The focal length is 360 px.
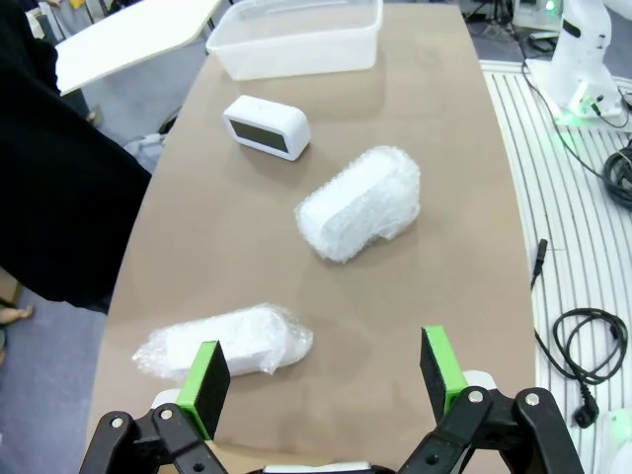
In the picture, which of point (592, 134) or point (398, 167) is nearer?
point (398, 167)

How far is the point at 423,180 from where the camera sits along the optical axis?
488mm

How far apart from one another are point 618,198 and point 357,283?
1.863 ft

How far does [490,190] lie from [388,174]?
17.2cm

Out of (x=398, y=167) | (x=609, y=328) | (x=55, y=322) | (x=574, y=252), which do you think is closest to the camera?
(x=398, y=167)

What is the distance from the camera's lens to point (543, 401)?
3.39 inches

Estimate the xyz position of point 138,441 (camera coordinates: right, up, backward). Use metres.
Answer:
(-0.056, -0.061, -0.089)

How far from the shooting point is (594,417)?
14.62 inches

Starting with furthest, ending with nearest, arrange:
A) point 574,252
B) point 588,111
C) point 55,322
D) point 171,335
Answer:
1. point 55,322
2. point 588,111
3. point 574,252
4. point 171,335

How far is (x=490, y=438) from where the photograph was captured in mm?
93

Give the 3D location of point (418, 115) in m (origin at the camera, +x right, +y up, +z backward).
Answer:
(0.160, 0.209, -0.544)

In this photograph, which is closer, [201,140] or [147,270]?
[147,270]

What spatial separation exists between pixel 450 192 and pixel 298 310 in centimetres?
26.0

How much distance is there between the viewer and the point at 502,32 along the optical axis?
1.898m

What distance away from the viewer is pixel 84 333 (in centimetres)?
158.5

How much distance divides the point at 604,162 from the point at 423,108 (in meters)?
0.452

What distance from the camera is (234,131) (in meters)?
0.558

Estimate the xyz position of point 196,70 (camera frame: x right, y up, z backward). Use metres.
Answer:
(-0.919, 1.285, -2.344)

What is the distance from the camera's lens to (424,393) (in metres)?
0.366

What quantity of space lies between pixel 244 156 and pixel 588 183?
66.9cm

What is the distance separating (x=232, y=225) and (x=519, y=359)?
16.71 inches

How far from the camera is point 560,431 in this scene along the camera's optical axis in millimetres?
74

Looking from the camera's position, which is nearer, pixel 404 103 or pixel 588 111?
pixel 404 103
